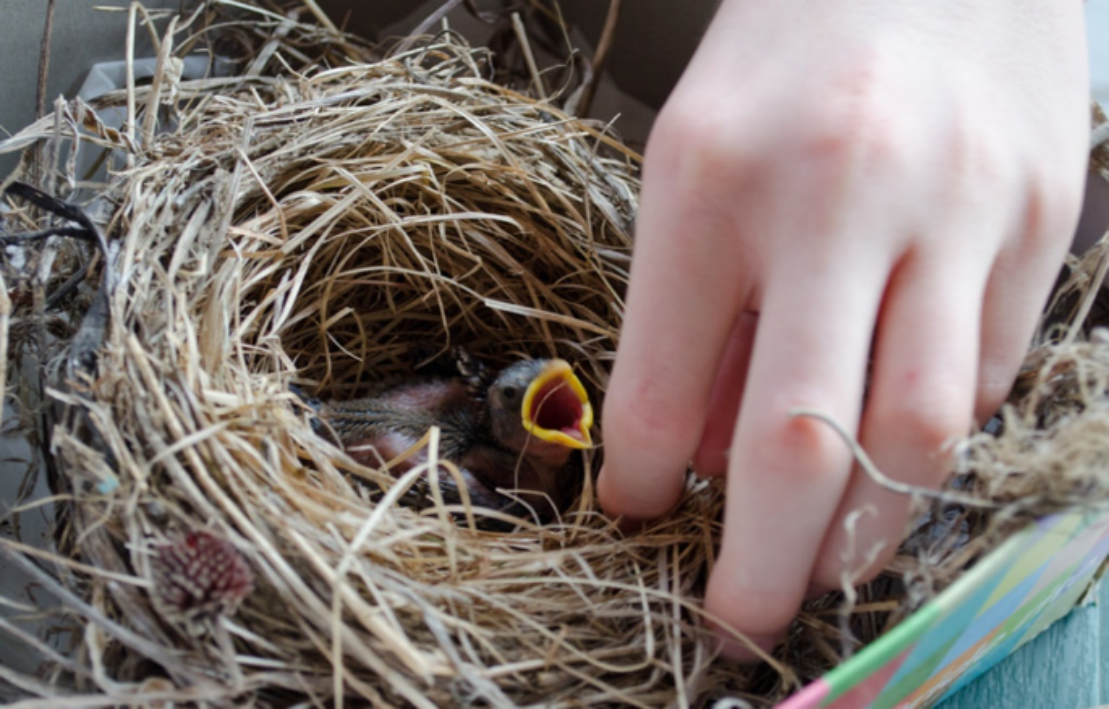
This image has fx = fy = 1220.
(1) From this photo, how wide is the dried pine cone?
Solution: 1.8 cm
